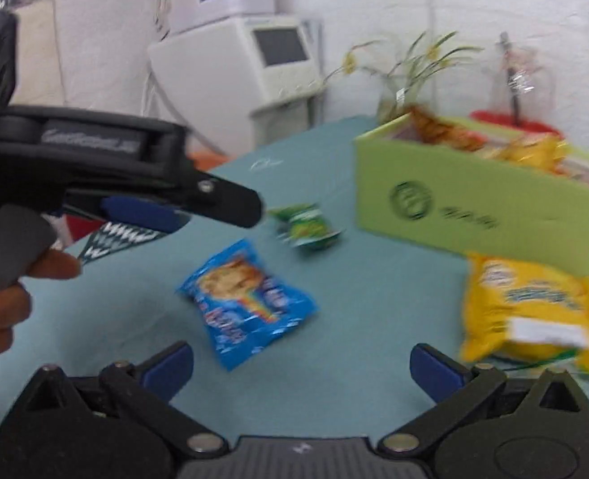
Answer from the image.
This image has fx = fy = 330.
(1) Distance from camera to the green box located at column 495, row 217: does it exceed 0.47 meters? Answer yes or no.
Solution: no
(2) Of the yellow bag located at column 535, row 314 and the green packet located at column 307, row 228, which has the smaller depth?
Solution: the yellow bag
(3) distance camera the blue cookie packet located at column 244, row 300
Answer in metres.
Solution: around 0.214 meters
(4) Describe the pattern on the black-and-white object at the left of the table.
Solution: checkered
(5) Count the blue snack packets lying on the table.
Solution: one
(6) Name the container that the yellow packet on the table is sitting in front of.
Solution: the green box
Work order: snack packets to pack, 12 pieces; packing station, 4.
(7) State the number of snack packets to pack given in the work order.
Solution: 12 pieces
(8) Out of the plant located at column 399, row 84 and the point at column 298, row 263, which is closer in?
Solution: the point at column 298, row 263
